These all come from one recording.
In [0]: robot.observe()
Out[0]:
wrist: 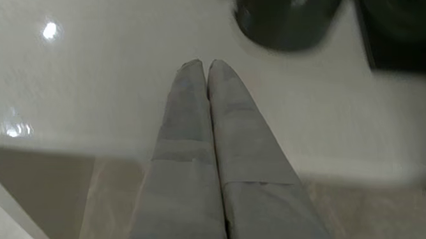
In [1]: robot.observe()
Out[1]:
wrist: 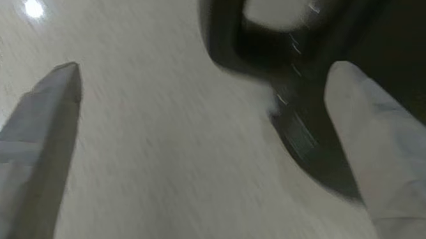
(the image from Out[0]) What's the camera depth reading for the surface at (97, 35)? around 0.557 meters
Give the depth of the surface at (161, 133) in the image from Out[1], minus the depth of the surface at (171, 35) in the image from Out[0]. -0.296 meters
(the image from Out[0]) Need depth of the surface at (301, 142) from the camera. around 0.512 meters
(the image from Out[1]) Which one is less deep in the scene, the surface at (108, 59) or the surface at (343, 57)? the surface at (343, 57)
